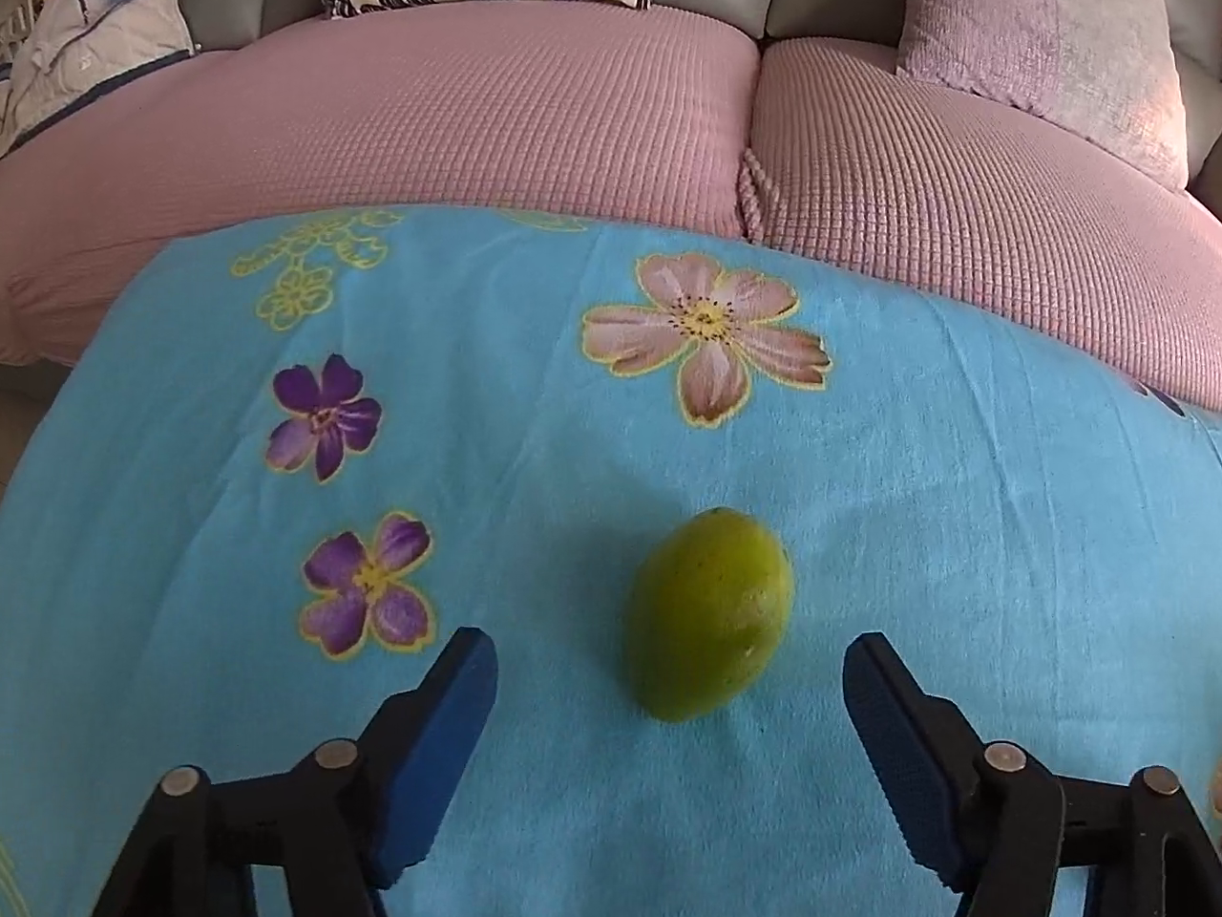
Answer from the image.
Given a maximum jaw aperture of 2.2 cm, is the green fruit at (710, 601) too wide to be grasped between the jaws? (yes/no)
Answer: yes
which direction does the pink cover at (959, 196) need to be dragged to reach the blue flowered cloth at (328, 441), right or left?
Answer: left
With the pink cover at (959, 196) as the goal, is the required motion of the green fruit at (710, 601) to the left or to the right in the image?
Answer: right
